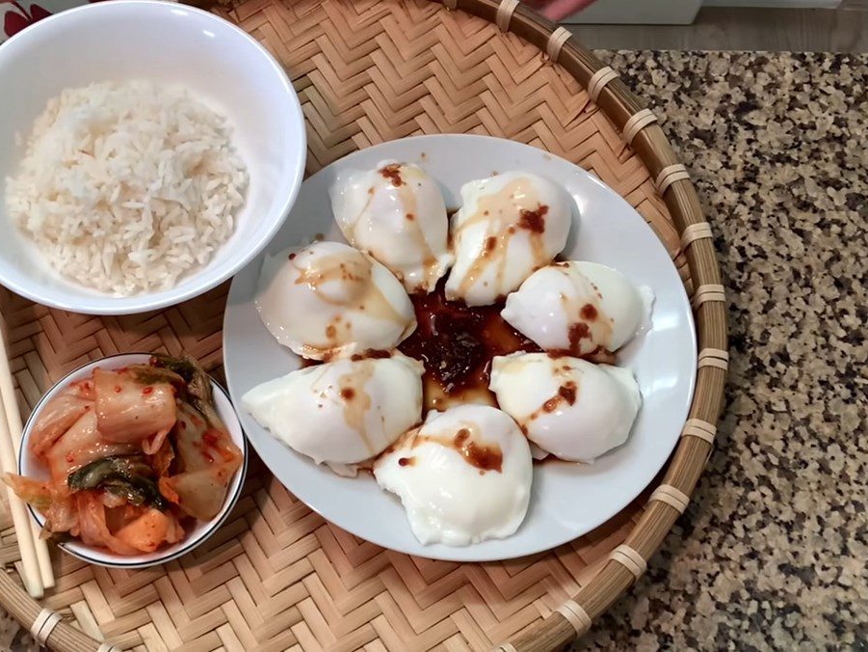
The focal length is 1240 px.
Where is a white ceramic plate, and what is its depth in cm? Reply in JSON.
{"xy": [553, 482], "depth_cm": 47.8}
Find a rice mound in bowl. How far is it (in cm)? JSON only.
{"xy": [128, 185], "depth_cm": 49.3}
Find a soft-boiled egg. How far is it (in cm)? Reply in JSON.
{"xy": [340, 405], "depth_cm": 46.8}
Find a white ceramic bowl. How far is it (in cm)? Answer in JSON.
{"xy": [197, 531], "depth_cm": 46.3}
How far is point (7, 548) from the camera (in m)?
0.478
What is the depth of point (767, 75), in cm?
57.6
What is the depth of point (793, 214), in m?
0.544
